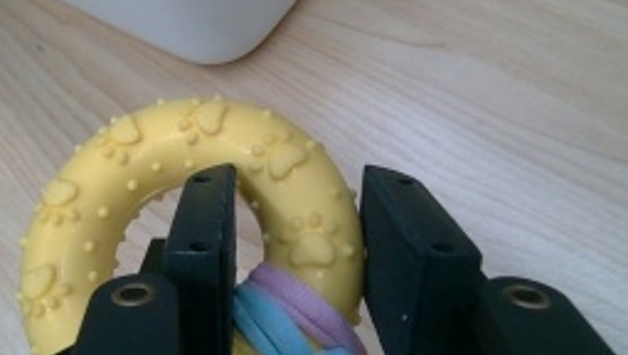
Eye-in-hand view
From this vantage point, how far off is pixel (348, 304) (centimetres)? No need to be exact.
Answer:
9
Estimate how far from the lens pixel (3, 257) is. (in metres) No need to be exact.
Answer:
0.24
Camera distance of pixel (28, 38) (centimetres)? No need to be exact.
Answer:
30
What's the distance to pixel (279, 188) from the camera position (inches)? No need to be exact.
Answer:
4
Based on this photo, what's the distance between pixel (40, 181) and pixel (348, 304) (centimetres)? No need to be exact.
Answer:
22
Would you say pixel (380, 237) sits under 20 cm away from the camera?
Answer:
Yep.
